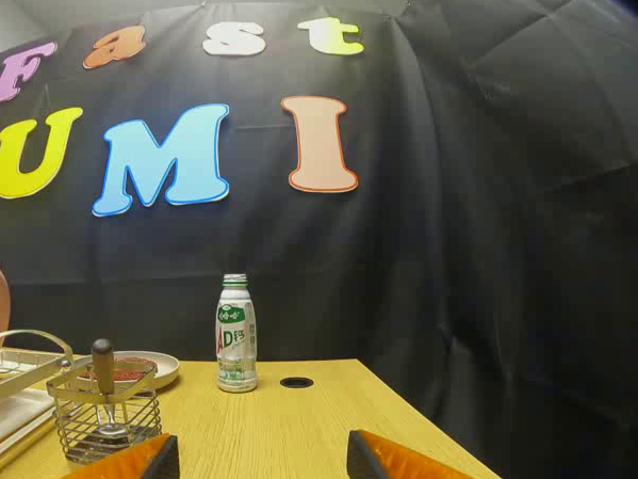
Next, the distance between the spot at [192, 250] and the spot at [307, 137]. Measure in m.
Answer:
0.392 meters
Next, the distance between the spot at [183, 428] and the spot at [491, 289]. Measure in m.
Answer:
0.637 meters
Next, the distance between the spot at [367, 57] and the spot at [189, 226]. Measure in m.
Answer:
0.754 meters
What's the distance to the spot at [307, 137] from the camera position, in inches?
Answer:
30.8 inches
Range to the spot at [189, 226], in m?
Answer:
0.709 meters
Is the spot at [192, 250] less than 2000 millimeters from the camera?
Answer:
yes
